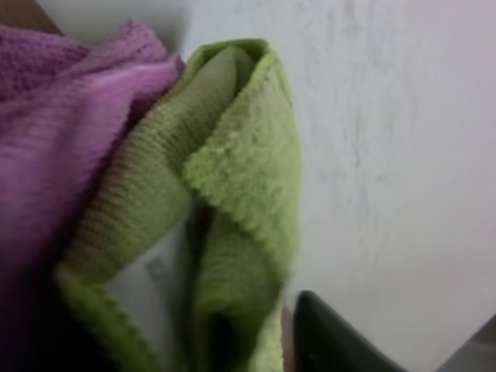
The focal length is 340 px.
Gripper vs the small white tag at <141, 288> in the camera picture: move up or move down to point straight at it?
Up.
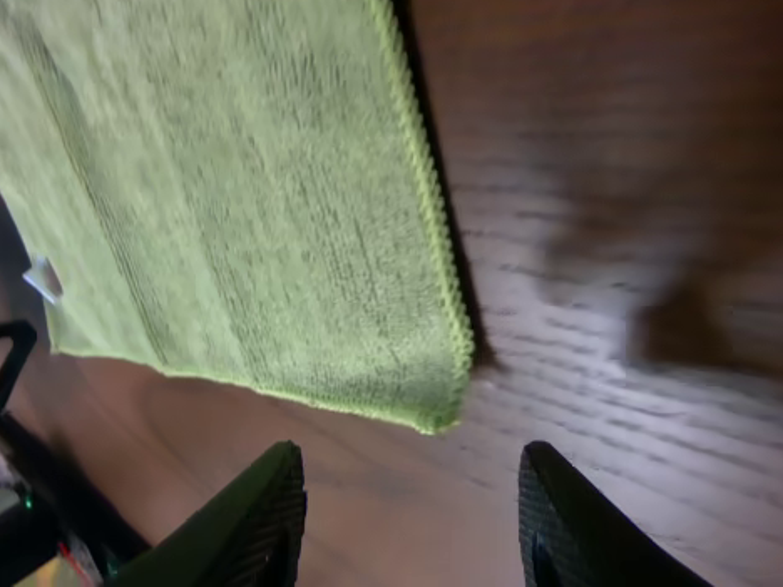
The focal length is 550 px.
Gripper vs the cloth at <194, 117> in the camera picture: move up or move down to point straight at it?
Up.
